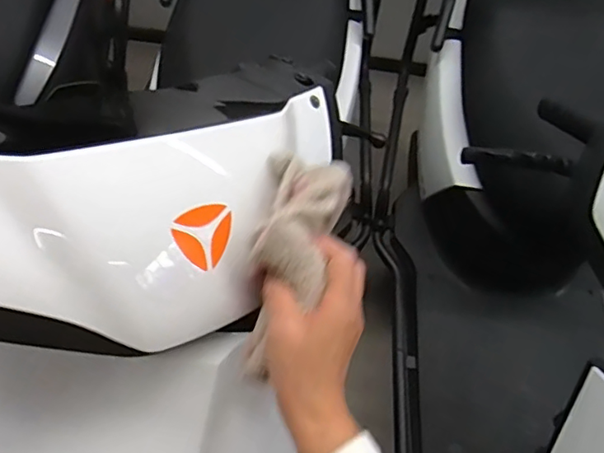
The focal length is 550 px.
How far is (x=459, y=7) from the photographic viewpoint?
3.822 feet

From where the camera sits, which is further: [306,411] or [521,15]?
[521,15]

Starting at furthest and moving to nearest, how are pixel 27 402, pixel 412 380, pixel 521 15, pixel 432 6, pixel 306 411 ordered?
pixel 432 6, pixel 412 380, pixel 521 15, pixel 27 402, pixel 306 411

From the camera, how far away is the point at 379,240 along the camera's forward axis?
122.8cm

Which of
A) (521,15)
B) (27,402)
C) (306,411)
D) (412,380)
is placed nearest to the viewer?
(306,411)

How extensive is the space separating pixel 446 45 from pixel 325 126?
70.2cm

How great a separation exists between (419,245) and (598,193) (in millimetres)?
687

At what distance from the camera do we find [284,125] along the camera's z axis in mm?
456

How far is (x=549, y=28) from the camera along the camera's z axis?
95.0 cm

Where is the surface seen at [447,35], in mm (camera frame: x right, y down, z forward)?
(292, -386, 1119)

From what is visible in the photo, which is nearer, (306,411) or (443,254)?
(306,411)

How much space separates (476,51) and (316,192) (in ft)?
2.528

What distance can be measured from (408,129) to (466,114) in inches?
17.08

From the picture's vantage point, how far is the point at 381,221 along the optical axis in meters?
1.203

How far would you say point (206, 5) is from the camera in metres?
0.990

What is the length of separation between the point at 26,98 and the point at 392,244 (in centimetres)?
79.2

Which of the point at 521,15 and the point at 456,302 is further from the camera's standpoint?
the point at 456,302

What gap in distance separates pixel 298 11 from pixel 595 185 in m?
0.694

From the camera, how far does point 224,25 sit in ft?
3.205

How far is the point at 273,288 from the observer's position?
415 millimetres

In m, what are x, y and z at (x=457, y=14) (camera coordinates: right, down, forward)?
(0.324, -0.441, 1.154)

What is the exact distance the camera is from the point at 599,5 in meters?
0.917

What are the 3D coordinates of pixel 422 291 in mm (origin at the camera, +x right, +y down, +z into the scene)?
(255, 139, 1179)
